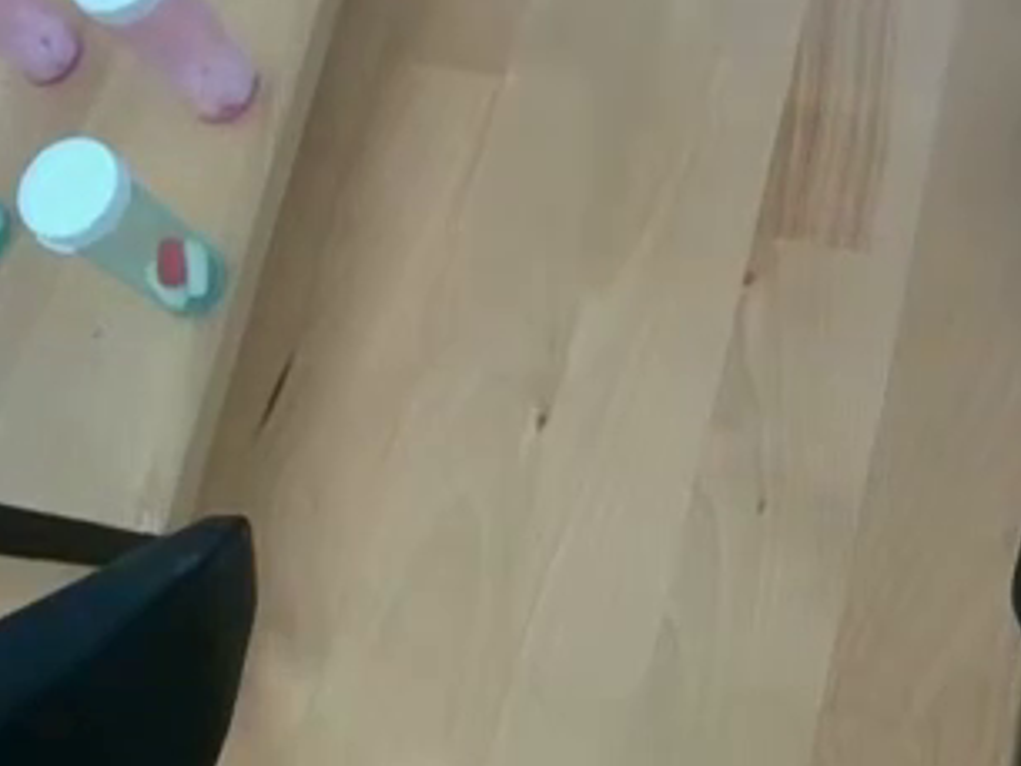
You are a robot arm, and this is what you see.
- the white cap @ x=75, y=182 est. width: 2.6 centimeters
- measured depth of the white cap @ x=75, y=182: 25.9 centimeters
